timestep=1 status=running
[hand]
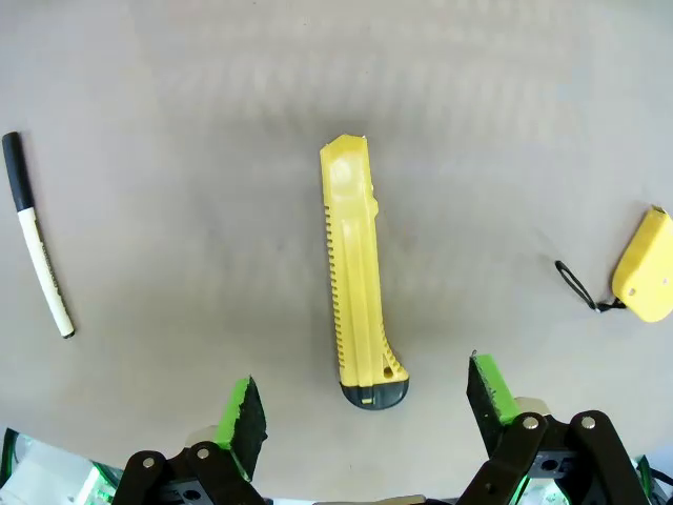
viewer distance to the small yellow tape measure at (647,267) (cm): 16.7
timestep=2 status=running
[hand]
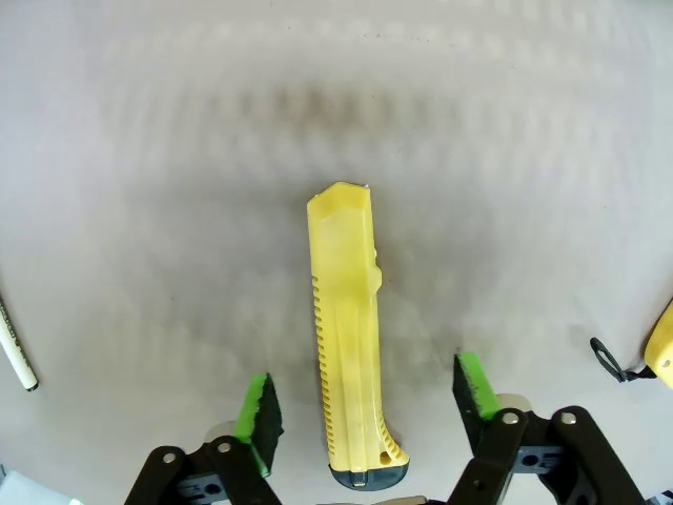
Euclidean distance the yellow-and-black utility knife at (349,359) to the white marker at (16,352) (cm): 19.0
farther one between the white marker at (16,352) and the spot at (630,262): white marker at (16,352)
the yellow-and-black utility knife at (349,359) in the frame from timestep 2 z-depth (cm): 14.0
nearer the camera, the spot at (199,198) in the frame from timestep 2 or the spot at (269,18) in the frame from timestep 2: spot at (269,18) in the frame from timestep 2
